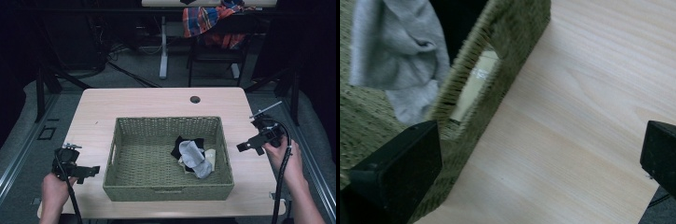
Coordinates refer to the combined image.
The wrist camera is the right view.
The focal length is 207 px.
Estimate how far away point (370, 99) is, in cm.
26.3
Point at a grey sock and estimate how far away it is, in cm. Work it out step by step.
Location: (397, 52)
Opposite edges: (350, 62), (449, 62)
Span in pixels = 449 - 350 = 99 px
Actual span ≈ 8.7 cm
Distance = focal length · actual span / span in pixels = 207 · 8.7 / 99 = 18.2 cm
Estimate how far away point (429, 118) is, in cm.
12.6
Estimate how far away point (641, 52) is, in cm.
22.6
